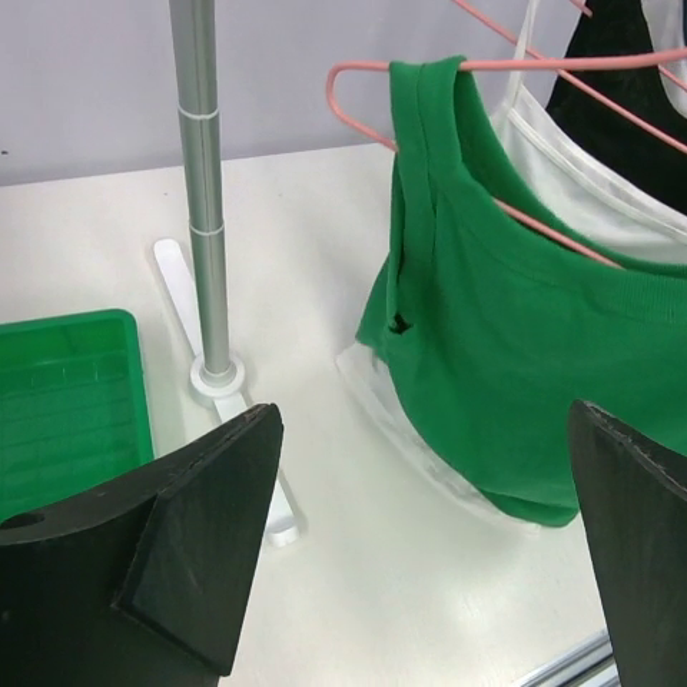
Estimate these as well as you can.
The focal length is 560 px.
Would the green fabric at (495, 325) remain out ahead of the end effector after it moves 30 cm forward? nope
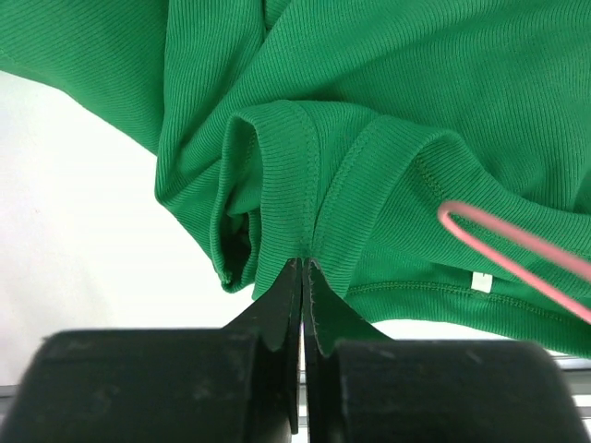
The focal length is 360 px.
Would the green fabric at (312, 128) remain out ahead of the end effector after it moves 2.1 cm forward? yep
